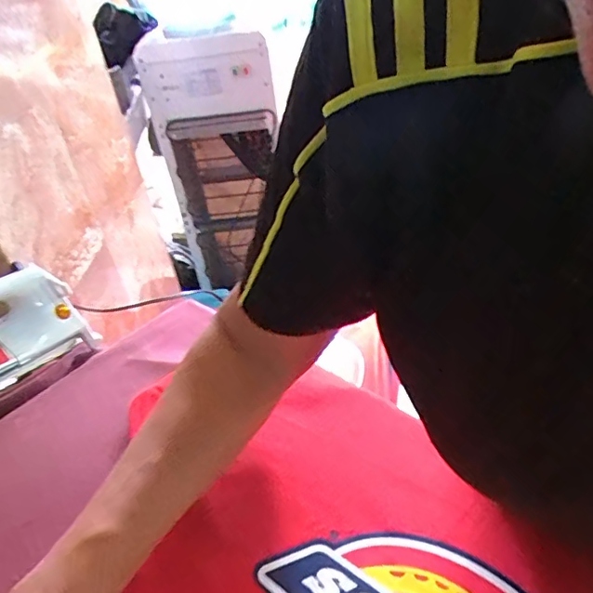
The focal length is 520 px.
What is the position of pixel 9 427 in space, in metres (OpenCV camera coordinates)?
(-0.241, 0.110, 0.435)

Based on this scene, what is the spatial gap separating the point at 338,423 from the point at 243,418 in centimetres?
9.3

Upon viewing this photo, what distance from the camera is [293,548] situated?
34.0 cm

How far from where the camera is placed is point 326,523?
0.352 metres

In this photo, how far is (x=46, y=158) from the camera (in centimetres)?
65.8

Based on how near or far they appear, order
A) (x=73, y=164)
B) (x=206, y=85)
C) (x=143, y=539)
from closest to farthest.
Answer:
(x=143, y=539) < (x=73, y=164) < (x=206, y=85)

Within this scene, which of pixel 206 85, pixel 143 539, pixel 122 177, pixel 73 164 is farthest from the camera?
pixel 206 85

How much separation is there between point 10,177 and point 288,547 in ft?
1.610

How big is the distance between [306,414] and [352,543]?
4.50 inches

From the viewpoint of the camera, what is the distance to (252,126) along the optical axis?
1.323 meters

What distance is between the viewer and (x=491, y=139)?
0.283 meters

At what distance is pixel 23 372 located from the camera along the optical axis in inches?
18.94

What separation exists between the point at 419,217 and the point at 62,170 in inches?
22.34

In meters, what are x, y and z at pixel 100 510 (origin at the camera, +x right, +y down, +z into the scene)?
(-0.112, 0.122, 0.295)

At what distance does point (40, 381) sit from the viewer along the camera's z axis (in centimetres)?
49.4

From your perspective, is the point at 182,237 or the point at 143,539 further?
the point at 182,237

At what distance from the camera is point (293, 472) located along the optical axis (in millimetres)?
387

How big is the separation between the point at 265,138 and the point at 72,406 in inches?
40.25

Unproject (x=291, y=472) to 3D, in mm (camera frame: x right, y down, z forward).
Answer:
(-4, 132, 388)

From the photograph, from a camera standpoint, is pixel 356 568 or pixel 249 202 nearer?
pixel 356 568

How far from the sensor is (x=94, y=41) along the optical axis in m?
0.939

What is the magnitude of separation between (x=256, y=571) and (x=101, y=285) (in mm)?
561

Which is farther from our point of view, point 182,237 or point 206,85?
point 182,237
